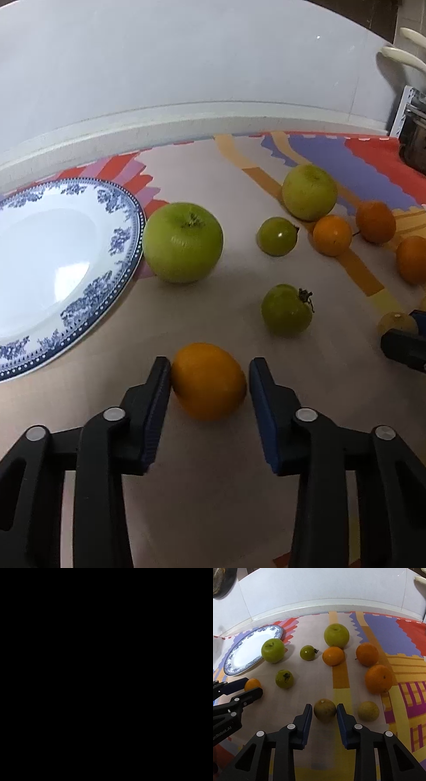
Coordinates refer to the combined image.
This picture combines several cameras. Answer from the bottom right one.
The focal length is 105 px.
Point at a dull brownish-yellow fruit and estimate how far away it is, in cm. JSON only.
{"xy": [325, 714], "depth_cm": 10.9}
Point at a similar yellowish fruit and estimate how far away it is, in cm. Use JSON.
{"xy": [368, 710], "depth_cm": 11.1}
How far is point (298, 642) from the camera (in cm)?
23.0
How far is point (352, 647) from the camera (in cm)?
20.4
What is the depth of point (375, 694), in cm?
14.1
